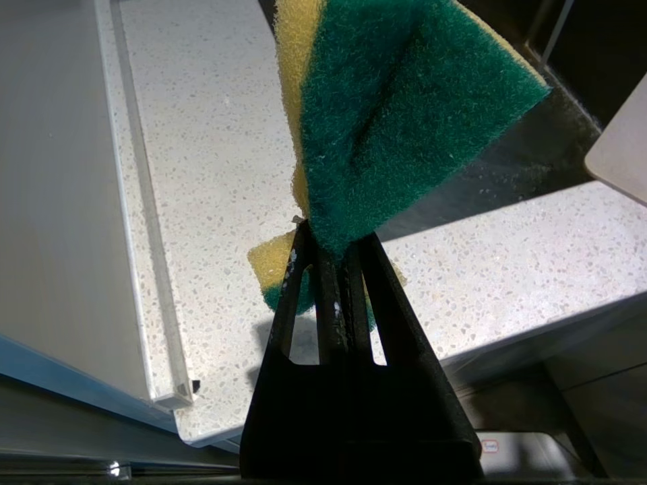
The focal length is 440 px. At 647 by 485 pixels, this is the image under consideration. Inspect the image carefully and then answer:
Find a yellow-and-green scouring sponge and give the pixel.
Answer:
(395, 114)

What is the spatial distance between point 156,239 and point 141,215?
28mm

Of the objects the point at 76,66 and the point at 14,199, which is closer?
the point at 14,199

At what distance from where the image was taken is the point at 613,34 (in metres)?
0.67

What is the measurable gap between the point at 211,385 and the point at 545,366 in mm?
1009

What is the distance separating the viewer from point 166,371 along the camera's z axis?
263 mm

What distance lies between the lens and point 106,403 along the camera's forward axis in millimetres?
217

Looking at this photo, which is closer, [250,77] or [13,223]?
[13,223]

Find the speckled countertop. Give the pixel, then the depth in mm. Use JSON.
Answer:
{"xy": [214, 168], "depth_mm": 395}

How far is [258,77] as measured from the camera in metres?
0.46

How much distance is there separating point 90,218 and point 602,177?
0.42 meters

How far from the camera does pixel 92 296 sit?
0.21 metres

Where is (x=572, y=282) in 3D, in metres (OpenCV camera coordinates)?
(0.192, 0.031, 0.351)

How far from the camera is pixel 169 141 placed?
407 millimetres

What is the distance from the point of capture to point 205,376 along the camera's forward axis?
0.30 metres

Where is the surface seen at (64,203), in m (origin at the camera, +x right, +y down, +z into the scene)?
(-0.127, -0.019, 0.206)

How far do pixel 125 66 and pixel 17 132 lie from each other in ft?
0.94

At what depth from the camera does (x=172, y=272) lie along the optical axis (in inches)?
13.54

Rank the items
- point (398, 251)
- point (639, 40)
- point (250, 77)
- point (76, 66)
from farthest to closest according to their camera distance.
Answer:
point (639, 40), point (250, 77), point (398, 251), point (76, 66)
